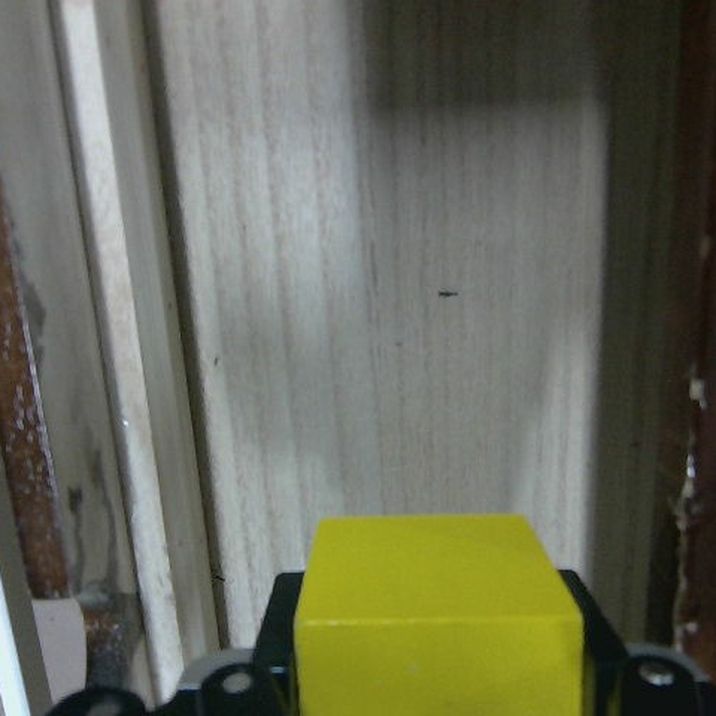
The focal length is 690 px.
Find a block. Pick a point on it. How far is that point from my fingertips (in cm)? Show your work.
Where the fingertips would meet: pixel (424, 608), depth ≈ 16.0 cm
Block: pixel (434, 615), depth ≈ 12.0 cm
Ahead = object depth - fingertip depth = 12.0 - 16.0 = -4.0 cm
Right of the fingertips ≈ -0.1 cm
Down from the fingertips ≈ -1.3 cm
Total distance = √(ahead² + right² + down²) = √((-4.0)² + (-0.1)² + (-1.3)²) = 4.2 cm
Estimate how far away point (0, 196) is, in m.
0.12
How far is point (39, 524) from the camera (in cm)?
13.4
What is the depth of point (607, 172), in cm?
19.4
